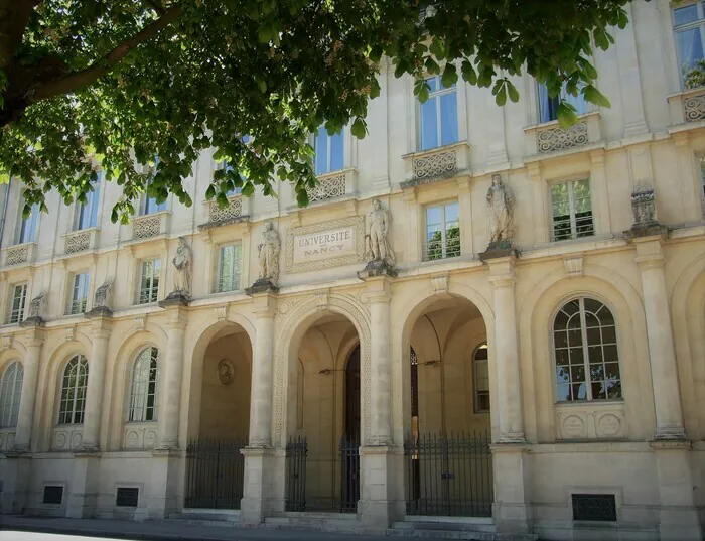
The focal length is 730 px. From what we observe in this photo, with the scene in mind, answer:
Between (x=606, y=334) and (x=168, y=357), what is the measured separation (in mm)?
12773

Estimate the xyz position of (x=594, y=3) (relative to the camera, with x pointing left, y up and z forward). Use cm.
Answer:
(-298, 329, 898)

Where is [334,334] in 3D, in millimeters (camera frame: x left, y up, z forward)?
(591, -2162, 24484)

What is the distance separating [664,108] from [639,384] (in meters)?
6.35

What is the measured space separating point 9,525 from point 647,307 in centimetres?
1800

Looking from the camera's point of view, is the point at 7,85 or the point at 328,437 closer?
the point at 7,85

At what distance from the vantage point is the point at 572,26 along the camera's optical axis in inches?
349

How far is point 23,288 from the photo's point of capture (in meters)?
27.3

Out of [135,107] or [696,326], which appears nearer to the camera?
[135,107]

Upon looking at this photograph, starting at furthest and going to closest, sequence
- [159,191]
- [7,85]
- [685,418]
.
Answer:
1. [685,418]
2. [159,191]
3. [7,85]

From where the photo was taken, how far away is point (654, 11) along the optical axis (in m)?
17.5

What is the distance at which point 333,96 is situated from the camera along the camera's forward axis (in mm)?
11602

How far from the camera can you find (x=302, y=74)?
1191 cm

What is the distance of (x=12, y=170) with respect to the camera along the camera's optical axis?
43.6ft

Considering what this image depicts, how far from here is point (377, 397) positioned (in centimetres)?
1831

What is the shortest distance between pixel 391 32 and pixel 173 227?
49.6ft

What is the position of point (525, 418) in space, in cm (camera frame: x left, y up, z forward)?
(-394, -338, 1664)

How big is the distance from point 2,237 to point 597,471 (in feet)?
77.1

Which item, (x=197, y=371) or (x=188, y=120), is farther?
(x=197, y=371)

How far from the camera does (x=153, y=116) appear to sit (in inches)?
492

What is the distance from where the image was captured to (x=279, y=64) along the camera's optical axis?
11867 mm

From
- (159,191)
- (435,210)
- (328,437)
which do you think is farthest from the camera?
(328,437)

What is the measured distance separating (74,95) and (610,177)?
12.0 m
